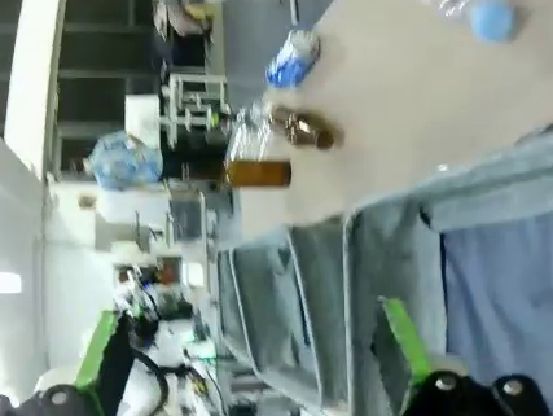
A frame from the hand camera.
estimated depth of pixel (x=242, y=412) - 2.32 meters
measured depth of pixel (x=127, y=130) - 5.16 meters
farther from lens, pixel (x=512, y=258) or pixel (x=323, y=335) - pixel (x=323, y=335)
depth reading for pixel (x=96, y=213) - 5.65 meters
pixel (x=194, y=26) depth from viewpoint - 2.68 meters
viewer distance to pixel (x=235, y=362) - 2.36 meters
